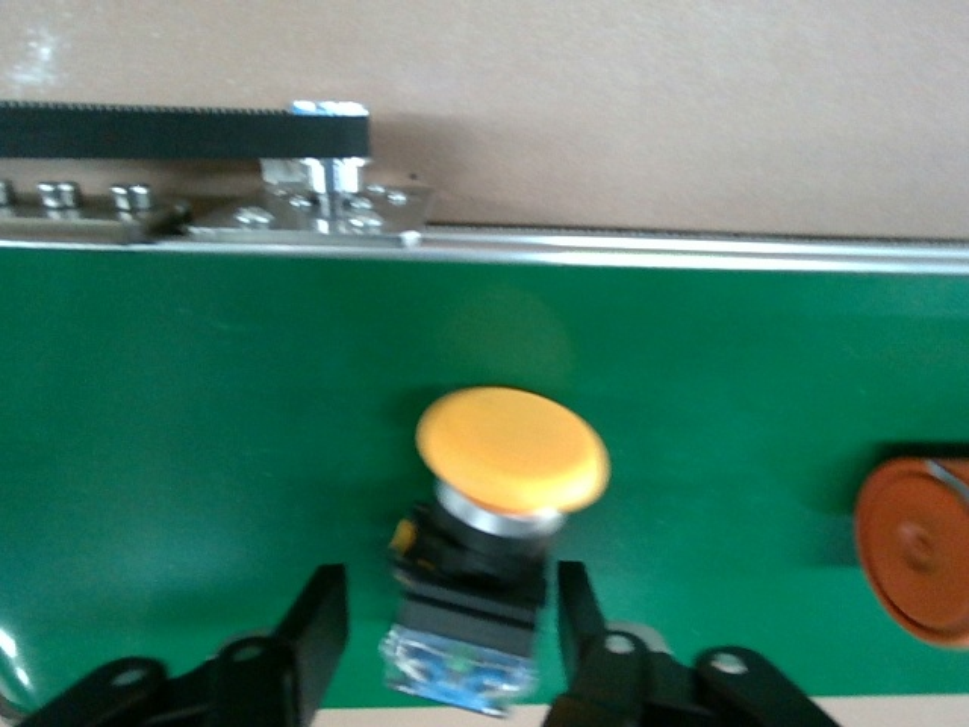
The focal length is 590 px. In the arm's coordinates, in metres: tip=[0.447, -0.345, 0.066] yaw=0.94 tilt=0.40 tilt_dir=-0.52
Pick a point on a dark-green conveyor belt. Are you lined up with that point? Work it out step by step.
Dark-green conveyor belt: pixel (182, 426)
Spot straight below the gripper: (452, 592)
Gap right in the image ≈ -0.062 m
Gap up in the image ≈ 0.056 m
Image right, in the arm's axes = (cos(yaw), sin(yaw)) = (cos(0.94), sin(0.94)) = (0.590, 0.808)
Image up, in the arm's axes = (-sin(yaw), cos(yaw)) = (-0.808, 0.590)
Move = gap right × image right + gap up × image up = -0.062 × (0.590, 0.808) + 0.056 × (-0.808, 0.590) = (-0.082, -0.017) m
Goal = tip + move = (0.447, -0.345) + (-0.082, -0.017) = (0.365, -0.362) m
Distance to move = √((-0.082)² + (-0.017)²) = 0.084 m
Lined up (within 0.02 m)? 0.084 ≥ 0.02, so no
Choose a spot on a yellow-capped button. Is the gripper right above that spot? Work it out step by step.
Yellow-capped button: pixel (500, 523)
Spot straight below the gripper: (452, 592)
Gap right in the image ≈ 0.013 m
Gap up in the image ≈ 0.039 m
Image right, in the arm's axes = (cos(yaw), sin(yaw)) = (cos(0.94), sin(0.94)) = (0.590, 0.808)
Image up, in the arm's axes = (-sin(yaw), cos(yaw)) = (-0.808, 0.590)
Move = gap right × image right + gap up × image up = 0.013 × (0.590, 0.808) + 0.039 × (-0.808, 0.590) = (-0.024, 0.034) m
Goal = tip + move = (0.447, -0.345) + (-0.024, 0.034) = (0.423, -0.311) m
Distance to move = √((-0.024)² + 0.034²) = 0.042 m
Lined up (within 0.02 m)? 0.042 ≥ 0.02, so no
